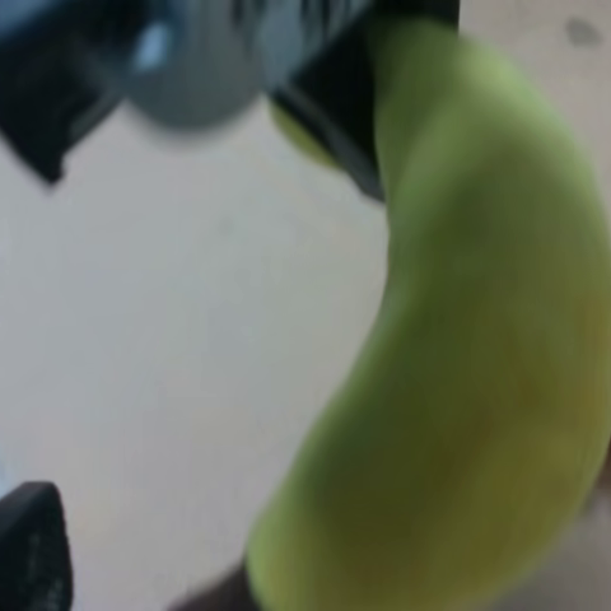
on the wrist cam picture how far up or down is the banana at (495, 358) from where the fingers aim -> Up by 12 millimetres.
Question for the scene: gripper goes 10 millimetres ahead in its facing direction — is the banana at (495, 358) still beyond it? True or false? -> True.
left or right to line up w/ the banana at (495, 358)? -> Right.
